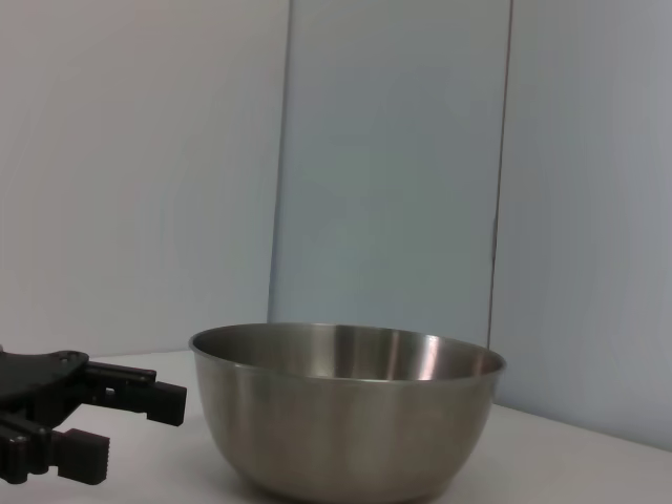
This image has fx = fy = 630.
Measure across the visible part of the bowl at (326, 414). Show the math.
True size: about 17.3 cm
Edge pixels: (204, 408), (485, 420)
Size in pixels = sqrt((485 - 204)^2 + (420 - 408)^2) = 281 px
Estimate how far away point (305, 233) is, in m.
0.93
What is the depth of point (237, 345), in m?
0.49
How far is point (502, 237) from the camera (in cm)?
70.3
